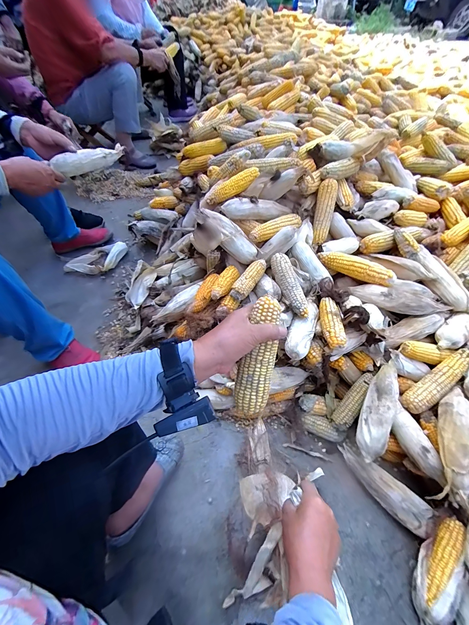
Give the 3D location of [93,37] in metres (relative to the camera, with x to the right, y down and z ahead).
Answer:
(-0.578, -1.131, 1.077)

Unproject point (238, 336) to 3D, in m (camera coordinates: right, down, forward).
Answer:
(0.005, 0.029, 0.320)

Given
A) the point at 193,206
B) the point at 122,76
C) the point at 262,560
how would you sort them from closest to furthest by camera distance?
the point at 262,560, the point at 193,206, the point at 122,76

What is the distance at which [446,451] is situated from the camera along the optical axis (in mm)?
517

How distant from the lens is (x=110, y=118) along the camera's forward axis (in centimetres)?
140.2

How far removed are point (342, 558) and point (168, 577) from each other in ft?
1.192

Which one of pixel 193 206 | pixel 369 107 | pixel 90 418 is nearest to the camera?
pixel 90 418

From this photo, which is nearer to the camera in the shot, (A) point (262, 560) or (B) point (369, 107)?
(A) point (262, 560)

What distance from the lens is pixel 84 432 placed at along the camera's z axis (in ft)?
0.874

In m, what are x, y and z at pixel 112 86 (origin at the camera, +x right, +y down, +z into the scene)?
(-0.582, -1.082, 1.253)

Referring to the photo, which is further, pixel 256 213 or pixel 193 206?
pixel 193 206

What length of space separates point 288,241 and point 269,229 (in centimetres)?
6.0

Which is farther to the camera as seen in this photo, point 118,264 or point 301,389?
point 118,264

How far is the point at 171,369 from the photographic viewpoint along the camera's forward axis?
290mm

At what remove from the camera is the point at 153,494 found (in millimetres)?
557

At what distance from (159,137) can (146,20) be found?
94.2 cm

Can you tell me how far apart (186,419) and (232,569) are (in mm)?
471

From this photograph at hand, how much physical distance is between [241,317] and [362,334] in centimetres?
43.8

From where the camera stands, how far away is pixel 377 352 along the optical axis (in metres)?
0.645

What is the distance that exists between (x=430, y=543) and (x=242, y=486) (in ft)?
1.305

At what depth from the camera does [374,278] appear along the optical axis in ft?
2.234

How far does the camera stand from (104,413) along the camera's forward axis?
27.1cm

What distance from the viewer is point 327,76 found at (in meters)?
1.546
